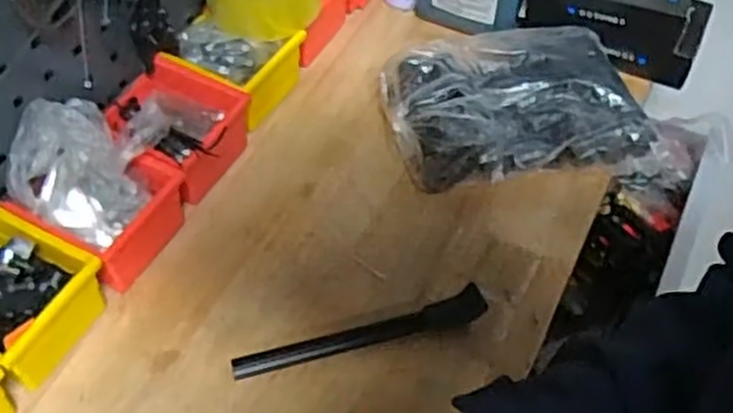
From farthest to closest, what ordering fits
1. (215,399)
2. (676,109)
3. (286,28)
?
(676,109) > (286,28) > (215,399)

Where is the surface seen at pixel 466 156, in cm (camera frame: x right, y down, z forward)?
(9.3, -4.6, 72.8)

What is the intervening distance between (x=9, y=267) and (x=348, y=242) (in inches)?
11.22

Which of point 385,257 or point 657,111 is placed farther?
point 657,111

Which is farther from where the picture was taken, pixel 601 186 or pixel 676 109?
pixel 676 109

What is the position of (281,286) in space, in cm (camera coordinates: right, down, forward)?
(-7.5, 6.9, 69.7)

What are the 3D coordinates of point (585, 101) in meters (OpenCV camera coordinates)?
(0.211, -0.101, 0.749)

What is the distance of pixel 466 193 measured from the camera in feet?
2.469

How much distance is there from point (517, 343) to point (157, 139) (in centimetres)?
35.4

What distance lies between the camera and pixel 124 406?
24.68 inches

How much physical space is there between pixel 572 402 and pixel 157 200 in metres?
0.420

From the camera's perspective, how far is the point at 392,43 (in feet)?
2.909

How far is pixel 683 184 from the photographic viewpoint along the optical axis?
89.2 cm

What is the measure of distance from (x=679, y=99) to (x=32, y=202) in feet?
2.182

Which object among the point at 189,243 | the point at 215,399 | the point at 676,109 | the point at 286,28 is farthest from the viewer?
the point at 676,109

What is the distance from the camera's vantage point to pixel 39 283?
61.7 cm

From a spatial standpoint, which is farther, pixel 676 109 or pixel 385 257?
pixel 676 109

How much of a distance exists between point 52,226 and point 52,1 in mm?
184

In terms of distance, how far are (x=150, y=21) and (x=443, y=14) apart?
328mm

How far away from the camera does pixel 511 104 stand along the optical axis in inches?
29.89

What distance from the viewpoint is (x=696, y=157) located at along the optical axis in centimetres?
90.2

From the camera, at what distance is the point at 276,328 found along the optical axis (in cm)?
66.9

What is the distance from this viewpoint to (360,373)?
650 millimetres
